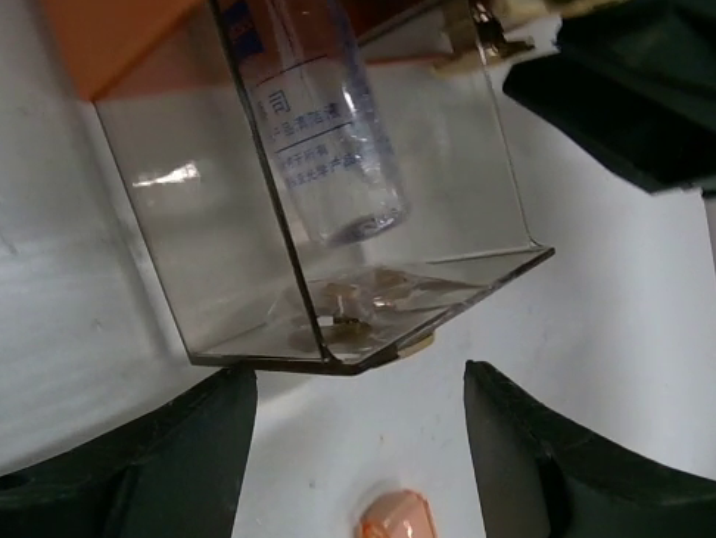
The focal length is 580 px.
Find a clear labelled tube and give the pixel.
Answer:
(330, 154)

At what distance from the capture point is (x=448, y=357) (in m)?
0.23

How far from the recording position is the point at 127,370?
14.8 cm

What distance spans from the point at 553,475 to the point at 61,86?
0.14m

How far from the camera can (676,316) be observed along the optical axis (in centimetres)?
41.0

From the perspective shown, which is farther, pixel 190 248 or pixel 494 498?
pixel 190 248

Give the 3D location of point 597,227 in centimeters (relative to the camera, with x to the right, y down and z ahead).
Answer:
(14.0, -2.4, 33.4)

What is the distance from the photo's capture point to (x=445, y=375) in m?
0.23

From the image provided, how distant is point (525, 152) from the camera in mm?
288

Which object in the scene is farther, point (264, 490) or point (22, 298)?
point (264, 490)

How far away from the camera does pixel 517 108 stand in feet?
0.94

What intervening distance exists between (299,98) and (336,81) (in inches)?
0.40

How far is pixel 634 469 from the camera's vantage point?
7.2cm

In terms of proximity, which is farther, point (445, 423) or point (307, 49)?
point (445, 423)

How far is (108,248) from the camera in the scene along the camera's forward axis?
148 mm

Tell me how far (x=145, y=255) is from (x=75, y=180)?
0.02m

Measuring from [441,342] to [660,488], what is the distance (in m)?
0.17

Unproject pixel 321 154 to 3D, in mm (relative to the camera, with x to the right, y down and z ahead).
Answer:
(-9, -29, 150)
